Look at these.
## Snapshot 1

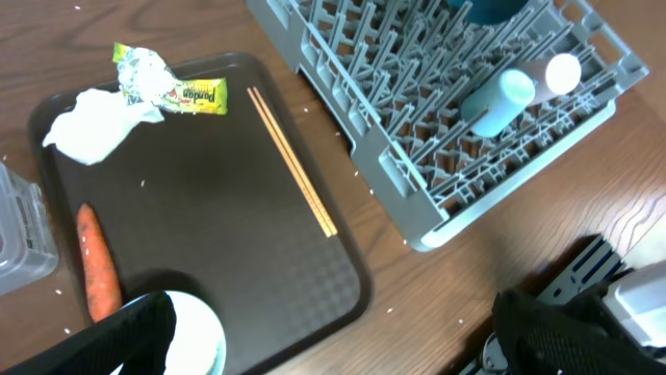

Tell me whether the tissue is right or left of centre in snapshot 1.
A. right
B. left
B
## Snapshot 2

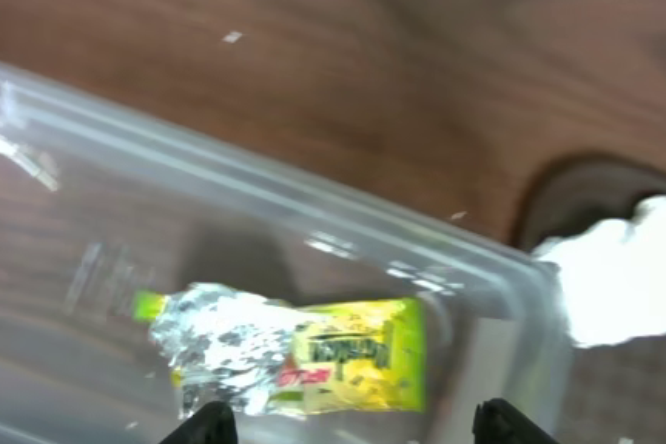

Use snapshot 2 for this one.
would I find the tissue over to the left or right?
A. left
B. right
B
